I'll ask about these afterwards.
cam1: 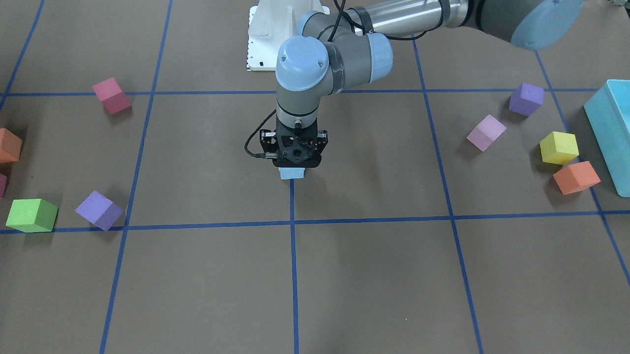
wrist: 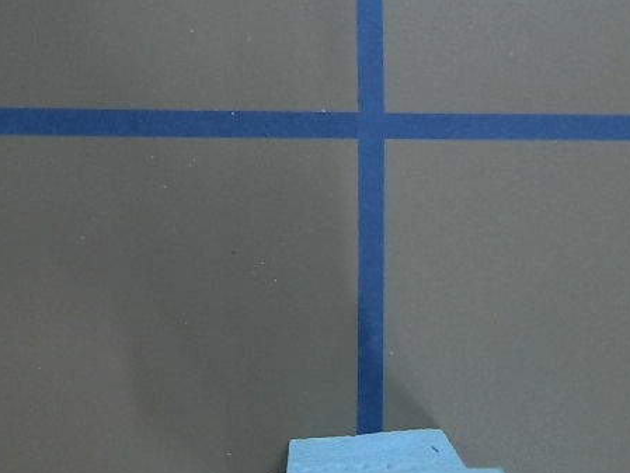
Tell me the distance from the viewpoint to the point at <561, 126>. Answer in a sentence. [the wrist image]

It's about 24.7cm away.

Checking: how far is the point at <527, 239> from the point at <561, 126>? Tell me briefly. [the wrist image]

Close to 4.6cm.

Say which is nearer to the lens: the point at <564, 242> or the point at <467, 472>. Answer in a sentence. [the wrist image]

It looks like the point at <467, 472> is nearer.

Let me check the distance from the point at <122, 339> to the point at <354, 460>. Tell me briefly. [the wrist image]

Approximately 9.6cm.

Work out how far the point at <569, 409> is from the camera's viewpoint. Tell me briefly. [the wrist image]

Depth: 25.0cm.

